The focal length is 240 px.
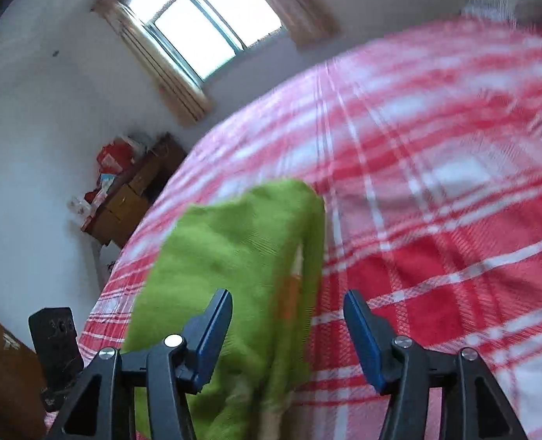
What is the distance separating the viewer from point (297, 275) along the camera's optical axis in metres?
0.171

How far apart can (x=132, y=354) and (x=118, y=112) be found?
2.949m

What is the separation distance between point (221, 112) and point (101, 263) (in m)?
1.780

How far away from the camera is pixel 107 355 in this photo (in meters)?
0.060

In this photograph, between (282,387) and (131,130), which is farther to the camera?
(131,130)

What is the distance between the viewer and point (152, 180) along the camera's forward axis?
201.9 centimetres

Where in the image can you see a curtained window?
[209,21]

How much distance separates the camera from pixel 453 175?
0.149 metres

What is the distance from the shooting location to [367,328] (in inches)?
3.08

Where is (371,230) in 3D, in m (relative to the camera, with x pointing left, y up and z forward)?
(-0.078, -0.008, 0.174)

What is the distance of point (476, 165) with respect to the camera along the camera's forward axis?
0.451 ft

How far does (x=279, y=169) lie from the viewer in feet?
1.155

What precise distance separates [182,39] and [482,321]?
254.1 cm

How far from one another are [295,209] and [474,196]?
14.6 cm

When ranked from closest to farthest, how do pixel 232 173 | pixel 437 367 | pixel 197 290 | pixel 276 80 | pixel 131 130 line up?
pixel 437 367 < pixel 197 290 < pixel 232 173 < pixel 276 80 < pixel 131 130

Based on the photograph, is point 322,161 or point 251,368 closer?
point 251,368

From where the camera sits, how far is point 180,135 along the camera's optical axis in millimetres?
2285

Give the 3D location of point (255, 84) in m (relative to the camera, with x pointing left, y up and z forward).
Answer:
(0.150, 1.185, 1.849)

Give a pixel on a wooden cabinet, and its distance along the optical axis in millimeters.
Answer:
(131, 197), 1721 millimeters
